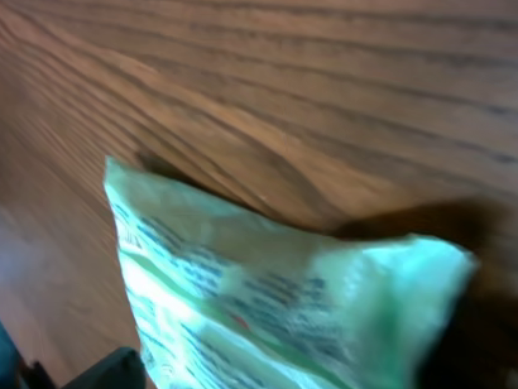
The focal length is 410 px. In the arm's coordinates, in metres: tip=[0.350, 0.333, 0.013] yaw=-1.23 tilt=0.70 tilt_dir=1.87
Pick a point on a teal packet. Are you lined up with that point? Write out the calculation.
Teal packet: pixel (291, 317)
Spot straight below the gripper: (289, 359)
Offset right in the picture ≈ -0.001 m
Offset up in the picture ≈ 0.011 m
Picture right, in the arm's axes = (cos(yaw), sin(yaw)) = (cos(-1.23), sin(-1.23)) = (0.334, -0.942)
Picture up, in the arm's axes = (-sin(yaw), cos(yaw)) = (0.942, 0.334)
Move = offset right × picture right + offset up × picture up = -0.001 × (0.334, -0.942) + 0.011 × (0.942, 0.334) = (0.010, 0.005) m
Target = tip + move = (0.350, 0.333) + (0.010, 0.005) = (0.360, 0.338) m
Length of the move = √(0.010² + 0.005²) = 0.011 m
Lined up (within 0.02 m)? 0.011 < 0.02, so yes
